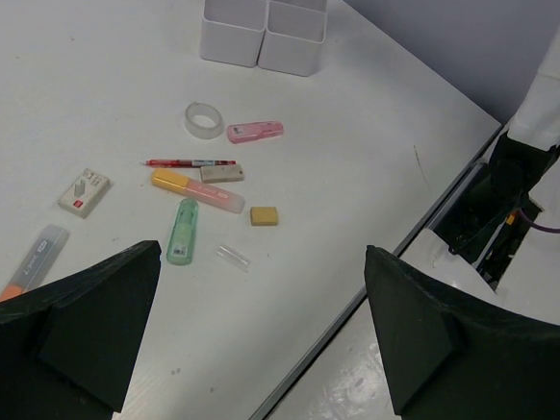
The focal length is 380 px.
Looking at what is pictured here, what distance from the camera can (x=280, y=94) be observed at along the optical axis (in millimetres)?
607

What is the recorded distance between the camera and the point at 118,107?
51.5 centimetres

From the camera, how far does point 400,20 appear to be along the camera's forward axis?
0.79m

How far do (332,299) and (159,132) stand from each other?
1.040ft

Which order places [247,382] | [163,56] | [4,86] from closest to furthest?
[247,382] < [4,86] < [163,56]

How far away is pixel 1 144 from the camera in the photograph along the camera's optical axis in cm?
44.4

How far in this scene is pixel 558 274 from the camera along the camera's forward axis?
1.866ft

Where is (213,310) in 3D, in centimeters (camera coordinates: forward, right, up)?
(41.2, -7.3, -11.0)

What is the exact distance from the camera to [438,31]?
748 millimetres

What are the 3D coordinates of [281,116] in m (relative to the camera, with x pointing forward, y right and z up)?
(0.582, 0.002, 0.144)

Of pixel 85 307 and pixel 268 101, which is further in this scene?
pixel 268 101

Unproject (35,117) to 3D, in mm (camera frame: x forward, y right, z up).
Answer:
(474, -313, 118)

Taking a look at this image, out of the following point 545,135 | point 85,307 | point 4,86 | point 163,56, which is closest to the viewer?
point 85,307

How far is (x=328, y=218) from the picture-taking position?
1.678ft

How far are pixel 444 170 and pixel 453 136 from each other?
0.09 metres

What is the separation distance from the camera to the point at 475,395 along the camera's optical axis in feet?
0.22

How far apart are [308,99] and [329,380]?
1.383 ft

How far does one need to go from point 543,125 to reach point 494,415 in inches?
18.72

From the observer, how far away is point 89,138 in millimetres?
478

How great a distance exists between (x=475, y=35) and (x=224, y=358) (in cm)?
71.8

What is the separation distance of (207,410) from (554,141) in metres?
0.48

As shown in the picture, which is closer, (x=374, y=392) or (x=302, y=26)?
(x=374, y=392)

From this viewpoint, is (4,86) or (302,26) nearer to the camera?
(4,86)
